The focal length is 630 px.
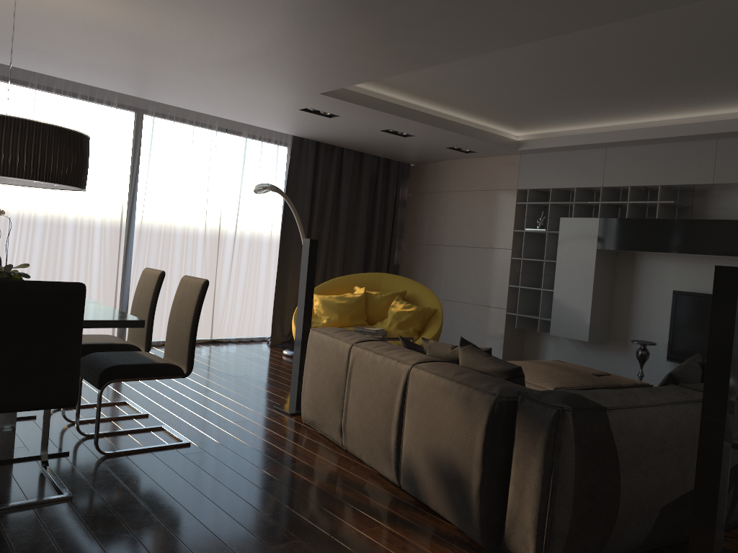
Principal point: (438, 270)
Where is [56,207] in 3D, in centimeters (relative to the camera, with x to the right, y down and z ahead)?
(-365, -60, 605)

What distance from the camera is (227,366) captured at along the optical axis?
6111mm

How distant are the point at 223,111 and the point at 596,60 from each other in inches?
150

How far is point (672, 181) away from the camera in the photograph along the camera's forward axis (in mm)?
5957

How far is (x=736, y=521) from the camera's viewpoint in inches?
121

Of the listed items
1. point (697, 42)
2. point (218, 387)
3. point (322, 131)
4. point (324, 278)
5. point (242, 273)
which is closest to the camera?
point (697, 42)

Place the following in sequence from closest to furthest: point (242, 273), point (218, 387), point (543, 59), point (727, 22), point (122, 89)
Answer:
point (727, 22), point (543, 59), point (218, 387), point (122, 89), point (242, 273)

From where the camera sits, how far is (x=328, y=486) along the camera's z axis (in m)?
3.22

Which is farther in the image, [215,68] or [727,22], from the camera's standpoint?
[215,68]

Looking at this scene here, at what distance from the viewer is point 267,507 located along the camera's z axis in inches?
114

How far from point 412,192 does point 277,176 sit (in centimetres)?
193

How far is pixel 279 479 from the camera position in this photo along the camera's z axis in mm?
3254

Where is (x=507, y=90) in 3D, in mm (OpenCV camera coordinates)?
(582, -1530, 5390)

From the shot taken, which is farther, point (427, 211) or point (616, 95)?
point (427, 211)

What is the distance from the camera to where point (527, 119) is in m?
6.39

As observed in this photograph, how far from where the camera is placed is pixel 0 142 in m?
3.09

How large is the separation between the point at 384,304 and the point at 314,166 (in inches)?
91.5

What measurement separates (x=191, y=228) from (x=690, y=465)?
19.5 ft

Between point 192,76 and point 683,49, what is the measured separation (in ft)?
12.2

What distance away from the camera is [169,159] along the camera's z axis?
678 centimetres

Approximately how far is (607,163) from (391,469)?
14.2 feet

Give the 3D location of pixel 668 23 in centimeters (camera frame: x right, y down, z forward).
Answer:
(134, -144, 369)

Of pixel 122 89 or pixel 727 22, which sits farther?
pixel 122 89
